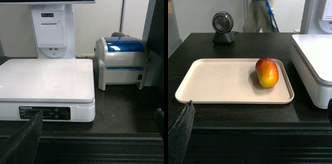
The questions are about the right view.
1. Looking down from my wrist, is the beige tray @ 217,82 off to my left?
Yes
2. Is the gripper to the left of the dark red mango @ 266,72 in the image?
Yes
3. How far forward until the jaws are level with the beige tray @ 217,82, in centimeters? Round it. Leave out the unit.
32
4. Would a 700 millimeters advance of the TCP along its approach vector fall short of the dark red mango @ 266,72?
No
